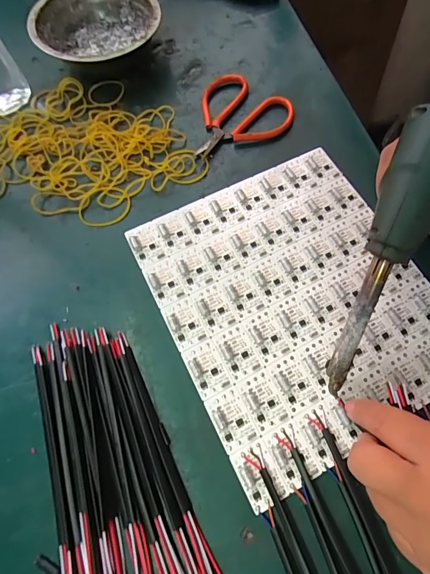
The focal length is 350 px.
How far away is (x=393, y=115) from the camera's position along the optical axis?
0.963 m

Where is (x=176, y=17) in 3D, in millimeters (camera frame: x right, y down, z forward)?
(-40, -308, 405)

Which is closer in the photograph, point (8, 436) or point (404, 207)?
point (404, 207)

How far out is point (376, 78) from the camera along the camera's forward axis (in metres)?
0.863

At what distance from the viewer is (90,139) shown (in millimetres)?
351

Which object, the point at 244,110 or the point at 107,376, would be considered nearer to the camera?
the point at 107,376

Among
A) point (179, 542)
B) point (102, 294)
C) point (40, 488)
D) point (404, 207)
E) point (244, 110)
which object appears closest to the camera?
point (404, 207)

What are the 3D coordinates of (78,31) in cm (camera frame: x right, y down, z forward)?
(-14.2, -27.6, 39.9)

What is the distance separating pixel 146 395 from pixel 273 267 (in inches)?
5.50

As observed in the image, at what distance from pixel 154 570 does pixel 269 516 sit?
0.075m

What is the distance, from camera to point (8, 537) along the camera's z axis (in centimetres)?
23.8

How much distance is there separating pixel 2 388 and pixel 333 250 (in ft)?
0.903

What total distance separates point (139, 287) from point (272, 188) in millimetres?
148

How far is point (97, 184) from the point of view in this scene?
33.9cm

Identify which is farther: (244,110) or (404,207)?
(244,110)

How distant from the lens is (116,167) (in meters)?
0.347

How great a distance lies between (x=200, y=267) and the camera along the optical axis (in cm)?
30.0

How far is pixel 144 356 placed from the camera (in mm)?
275

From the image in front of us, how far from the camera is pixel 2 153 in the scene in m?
0.362

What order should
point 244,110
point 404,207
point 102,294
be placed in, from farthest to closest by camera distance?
point 244,110, point 102,294, point 404,207

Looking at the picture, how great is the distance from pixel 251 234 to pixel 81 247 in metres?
0.146

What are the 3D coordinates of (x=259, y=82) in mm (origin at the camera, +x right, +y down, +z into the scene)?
(51, -220, 370)

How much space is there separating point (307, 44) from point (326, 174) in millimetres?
173
